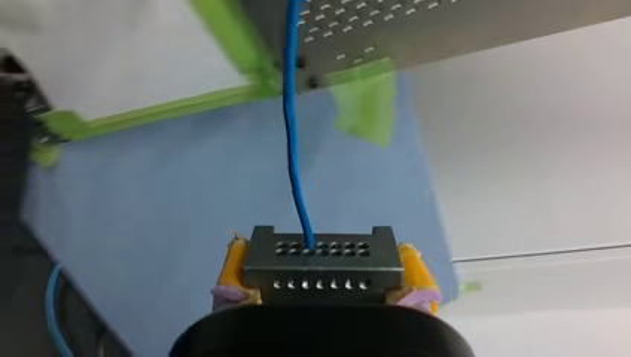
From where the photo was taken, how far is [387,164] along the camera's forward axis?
27.20 inches

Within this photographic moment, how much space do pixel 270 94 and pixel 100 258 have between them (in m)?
0.482

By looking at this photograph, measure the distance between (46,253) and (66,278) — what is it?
0.194 feet

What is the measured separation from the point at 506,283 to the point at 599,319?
0.538 feet

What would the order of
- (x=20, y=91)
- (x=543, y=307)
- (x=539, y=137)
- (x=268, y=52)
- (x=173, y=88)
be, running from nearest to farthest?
(x=268, y=52)
(x=173, y=88)
(x=20, y=91)
(x=539, y=137)
(x=543, y=307)

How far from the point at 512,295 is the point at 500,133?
309mm

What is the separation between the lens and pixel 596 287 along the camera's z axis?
2.584 ft

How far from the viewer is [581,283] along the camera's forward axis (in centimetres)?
79.3

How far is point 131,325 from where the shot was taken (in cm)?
86.6

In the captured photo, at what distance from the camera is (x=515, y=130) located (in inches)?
27.21

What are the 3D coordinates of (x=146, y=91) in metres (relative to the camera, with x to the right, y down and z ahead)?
(-0.202, -0.118, 0.531)

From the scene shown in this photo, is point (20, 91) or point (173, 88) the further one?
point (20, 91)

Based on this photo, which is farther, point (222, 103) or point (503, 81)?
point (503, 81)

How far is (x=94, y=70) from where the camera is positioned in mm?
510

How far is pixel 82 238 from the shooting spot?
0.770m

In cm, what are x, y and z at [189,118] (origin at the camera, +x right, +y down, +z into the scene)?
(-18.5, -10.6, 65.1)

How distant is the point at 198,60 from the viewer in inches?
18.90

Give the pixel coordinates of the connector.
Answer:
(320, 269)
